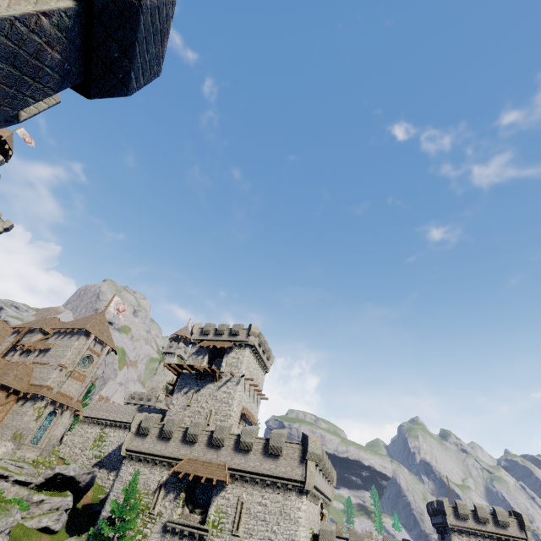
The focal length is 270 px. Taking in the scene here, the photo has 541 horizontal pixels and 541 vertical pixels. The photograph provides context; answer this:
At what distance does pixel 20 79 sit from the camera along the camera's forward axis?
2691 millimetres

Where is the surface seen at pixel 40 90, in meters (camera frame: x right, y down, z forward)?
(-2.55, -1.99, 2.99)

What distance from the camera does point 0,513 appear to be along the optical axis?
23.9 meters

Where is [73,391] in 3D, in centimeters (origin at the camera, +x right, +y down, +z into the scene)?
(-2706, 1670, 3725)

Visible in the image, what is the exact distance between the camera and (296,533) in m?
21.8

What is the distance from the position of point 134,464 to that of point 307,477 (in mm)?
18237

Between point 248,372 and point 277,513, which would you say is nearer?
point 277,513

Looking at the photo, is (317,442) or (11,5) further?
(317,442)

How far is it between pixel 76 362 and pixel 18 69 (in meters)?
44.8

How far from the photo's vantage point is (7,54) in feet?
8.01

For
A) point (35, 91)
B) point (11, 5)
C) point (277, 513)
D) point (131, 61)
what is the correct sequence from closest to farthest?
point (11, 5) → point (35, 91) → point (131, 61) → point (277, 513)

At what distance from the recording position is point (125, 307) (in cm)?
4975

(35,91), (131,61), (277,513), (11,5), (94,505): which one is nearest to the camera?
(11,5)

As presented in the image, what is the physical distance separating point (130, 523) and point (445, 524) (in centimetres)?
4671

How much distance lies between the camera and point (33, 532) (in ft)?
88.1

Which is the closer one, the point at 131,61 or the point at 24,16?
the point at 24,16

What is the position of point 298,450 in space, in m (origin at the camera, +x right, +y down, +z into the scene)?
(2.65, 16.80, 25.30)

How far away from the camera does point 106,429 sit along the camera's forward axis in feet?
150

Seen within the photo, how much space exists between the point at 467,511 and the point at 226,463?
138 feet

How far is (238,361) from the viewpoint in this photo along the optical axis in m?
39.5

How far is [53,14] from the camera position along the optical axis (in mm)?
2691

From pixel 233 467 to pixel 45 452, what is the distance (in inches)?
1015

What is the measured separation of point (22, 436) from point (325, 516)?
35.8 m
